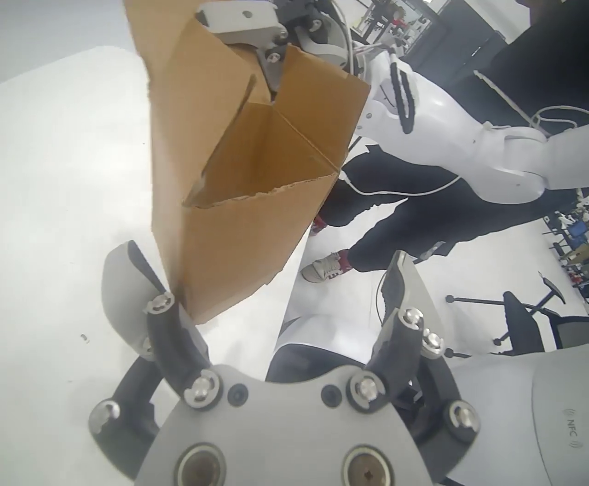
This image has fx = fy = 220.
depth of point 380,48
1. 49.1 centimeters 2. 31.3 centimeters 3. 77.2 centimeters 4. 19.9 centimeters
4
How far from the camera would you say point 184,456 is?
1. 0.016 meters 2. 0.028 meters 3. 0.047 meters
3
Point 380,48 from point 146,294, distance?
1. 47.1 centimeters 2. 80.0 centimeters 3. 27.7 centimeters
3
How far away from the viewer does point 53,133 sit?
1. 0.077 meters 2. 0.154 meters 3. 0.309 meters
3
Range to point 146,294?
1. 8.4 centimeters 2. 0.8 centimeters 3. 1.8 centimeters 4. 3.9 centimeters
1
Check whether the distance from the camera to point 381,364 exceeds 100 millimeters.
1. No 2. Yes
1
